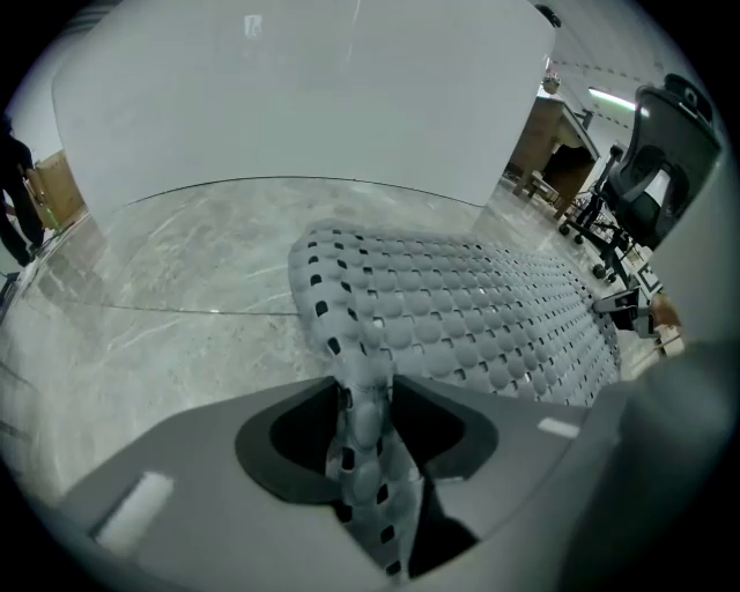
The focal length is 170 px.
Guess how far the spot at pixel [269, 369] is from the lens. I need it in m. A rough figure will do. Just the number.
0.12
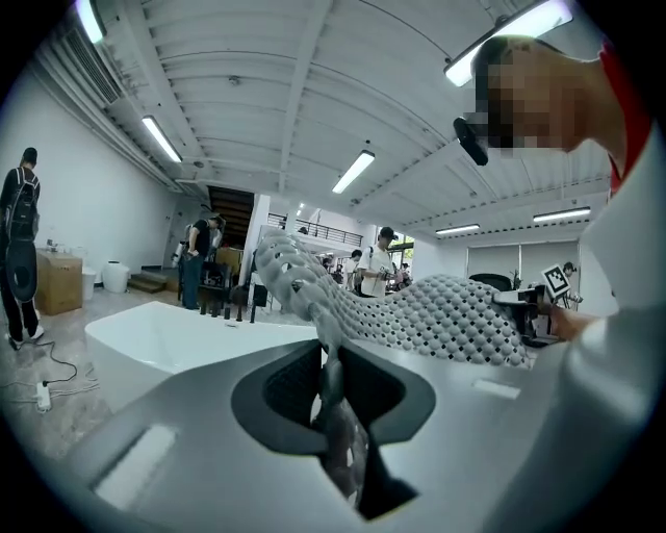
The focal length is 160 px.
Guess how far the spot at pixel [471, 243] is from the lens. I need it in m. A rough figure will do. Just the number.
3.58
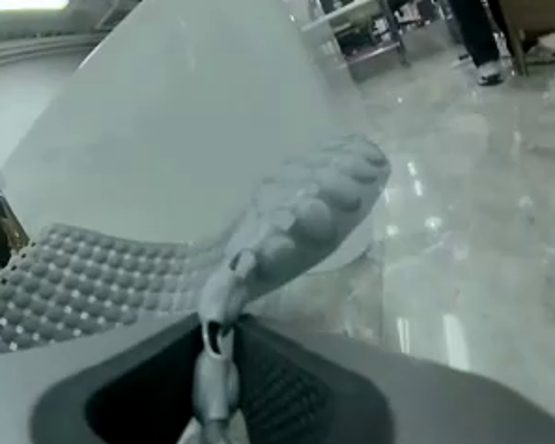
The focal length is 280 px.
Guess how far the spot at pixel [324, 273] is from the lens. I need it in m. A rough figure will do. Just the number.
0.55
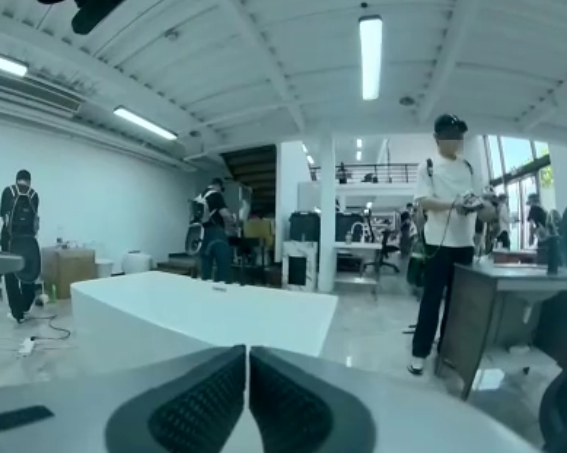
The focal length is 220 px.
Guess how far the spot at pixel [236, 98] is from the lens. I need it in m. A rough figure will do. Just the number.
3.02
